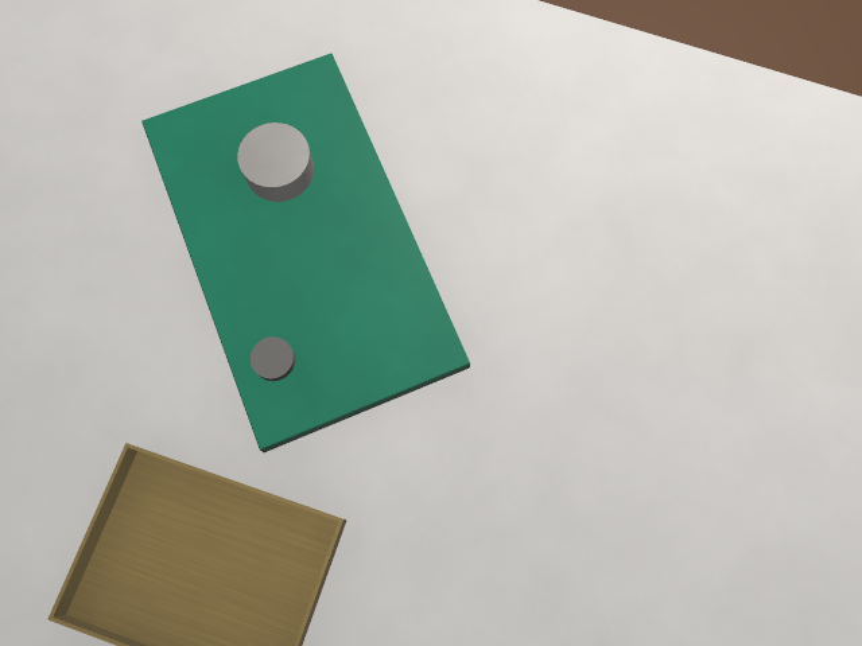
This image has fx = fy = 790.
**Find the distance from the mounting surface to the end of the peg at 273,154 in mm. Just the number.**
18

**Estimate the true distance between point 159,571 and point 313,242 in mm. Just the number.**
182

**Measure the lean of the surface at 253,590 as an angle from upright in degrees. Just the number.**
90

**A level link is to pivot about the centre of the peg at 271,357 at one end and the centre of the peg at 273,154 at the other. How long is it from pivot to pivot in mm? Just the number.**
108

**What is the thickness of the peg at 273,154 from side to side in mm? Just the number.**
38

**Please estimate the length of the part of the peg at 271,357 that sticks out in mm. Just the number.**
6

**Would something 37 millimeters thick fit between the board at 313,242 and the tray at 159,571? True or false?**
false

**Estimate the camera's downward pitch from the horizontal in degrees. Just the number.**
74

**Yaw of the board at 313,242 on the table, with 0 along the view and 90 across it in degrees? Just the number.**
23

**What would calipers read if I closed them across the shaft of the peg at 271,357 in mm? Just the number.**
22

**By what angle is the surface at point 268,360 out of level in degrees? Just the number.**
0

